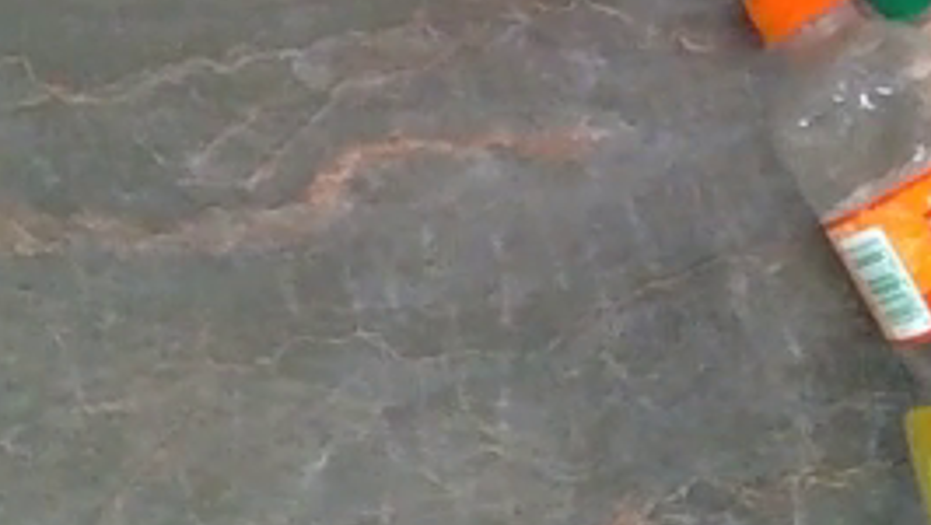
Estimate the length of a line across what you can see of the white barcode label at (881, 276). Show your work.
Real size ≈ 3.4 cm
Edge pixels: (855, 232), (918, 337)
Apparent size = sqrt((918 - 855)^2 + (337 - 232)^2) = 122 px
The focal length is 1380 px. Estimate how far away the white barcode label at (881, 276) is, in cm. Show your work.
Distance = focal length * real size / apparent size = 1380 * 3.4 / 122 = 38.5 cm
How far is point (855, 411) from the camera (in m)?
0.402
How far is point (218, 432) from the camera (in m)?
0.291
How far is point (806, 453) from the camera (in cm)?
38.6
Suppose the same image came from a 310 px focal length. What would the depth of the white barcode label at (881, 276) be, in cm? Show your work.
Distance = focal length * real size / apparent size = 310 * 3.4 / 122 = 8.6 cm
